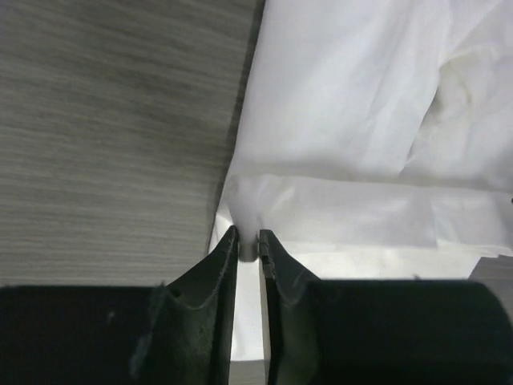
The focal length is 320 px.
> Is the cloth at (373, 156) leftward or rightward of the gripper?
Right
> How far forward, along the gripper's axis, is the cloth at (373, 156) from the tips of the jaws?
51 mm
